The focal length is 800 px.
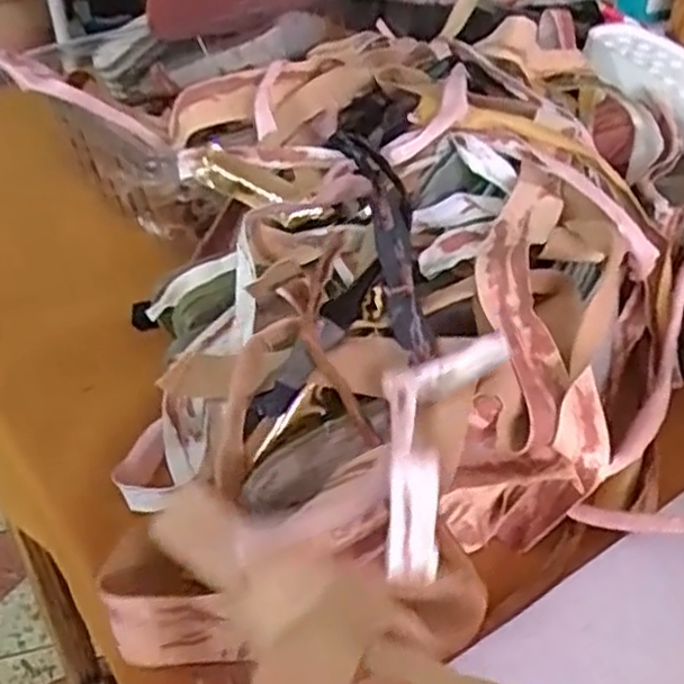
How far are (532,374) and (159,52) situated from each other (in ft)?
2.048

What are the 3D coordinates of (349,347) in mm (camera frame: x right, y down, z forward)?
(4, 2, 382)

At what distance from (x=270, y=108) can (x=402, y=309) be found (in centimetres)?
20.3

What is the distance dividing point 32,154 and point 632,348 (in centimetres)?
50.6

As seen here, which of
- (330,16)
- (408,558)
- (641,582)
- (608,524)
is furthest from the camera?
(330,16)

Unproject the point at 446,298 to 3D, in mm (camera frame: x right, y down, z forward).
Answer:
(51, -21, 394)

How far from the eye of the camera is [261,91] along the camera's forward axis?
0.503 metres

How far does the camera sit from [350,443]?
371mm

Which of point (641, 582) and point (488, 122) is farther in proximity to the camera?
point (488, 122)

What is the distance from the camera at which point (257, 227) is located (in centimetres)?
47.3

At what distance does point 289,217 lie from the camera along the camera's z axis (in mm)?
486

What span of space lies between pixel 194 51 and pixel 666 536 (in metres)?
0.664

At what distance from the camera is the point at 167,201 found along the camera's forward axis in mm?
629

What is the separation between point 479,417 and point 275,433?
0.094m

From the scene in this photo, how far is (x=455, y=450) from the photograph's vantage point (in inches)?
13.56

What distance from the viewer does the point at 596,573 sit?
35.2cm

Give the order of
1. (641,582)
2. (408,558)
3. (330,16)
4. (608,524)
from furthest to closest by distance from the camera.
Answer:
(330,16), (608,524), (641,582), (408,558)

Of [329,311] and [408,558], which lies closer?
[408,558]

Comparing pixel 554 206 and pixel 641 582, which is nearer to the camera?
pixel 641 582

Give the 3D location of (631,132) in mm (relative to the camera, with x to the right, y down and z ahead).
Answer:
(215, -156, 594)

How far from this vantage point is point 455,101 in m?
0.476

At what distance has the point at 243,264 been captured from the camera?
1.539 ft

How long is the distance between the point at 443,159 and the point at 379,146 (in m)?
0.048
